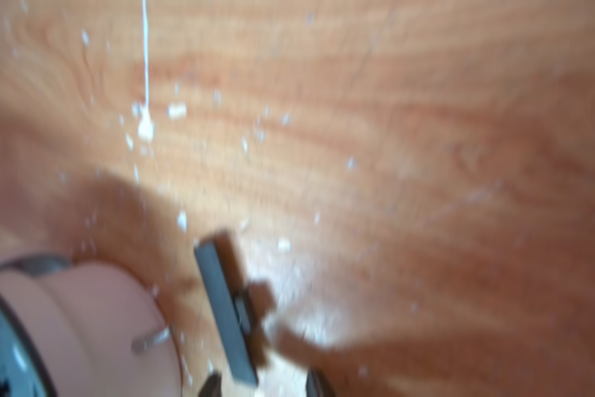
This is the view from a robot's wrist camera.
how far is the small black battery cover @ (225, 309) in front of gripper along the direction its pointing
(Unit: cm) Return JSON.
{"estimate_cm": 2.2}
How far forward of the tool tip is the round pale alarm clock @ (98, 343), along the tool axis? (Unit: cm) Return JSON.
{"estimate_cm": 1.6}
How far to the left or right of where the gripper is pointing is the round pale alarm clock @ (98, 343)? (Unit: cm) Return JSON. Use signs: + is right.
{"right_cm": -6.9}
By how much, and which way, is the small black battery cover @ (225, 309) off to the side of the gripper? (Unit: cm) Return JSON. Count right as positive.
{"right_cm": -1.7}
